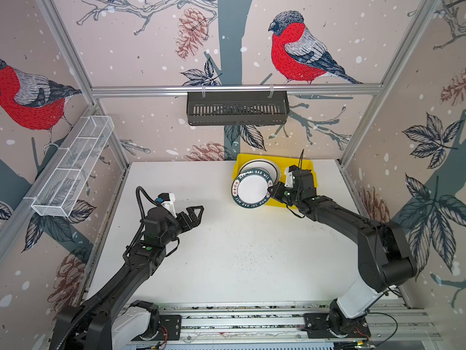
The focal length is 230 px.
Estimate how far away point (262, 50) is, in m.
0.88
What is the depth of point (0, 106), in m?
0.60
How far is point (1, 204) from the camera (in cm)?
59.5
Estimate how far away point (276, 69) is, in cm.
93.8
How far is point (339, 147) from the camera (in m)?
1.24
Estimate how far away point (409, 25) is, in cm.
80.4
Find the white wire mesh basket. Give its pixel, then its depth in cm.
(61, 190), 73.3 cm
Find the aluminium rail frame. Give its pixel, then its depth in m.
(245, 323), 0.756 m
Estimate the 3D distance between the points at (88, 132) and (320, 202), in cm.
90.7
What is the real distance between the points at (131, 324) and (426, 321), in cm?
93.5
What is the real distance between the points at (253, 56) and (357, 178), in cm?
77.8
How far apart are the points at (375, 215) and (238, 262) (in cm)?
66.0
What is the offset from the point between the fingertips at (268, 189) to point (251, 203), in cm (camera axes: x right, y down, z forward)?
-7.0, 5.9, -0.7
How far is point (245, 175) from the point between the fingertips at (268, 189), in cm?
12.4
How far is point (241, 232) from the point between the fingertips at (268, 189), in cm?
21.9
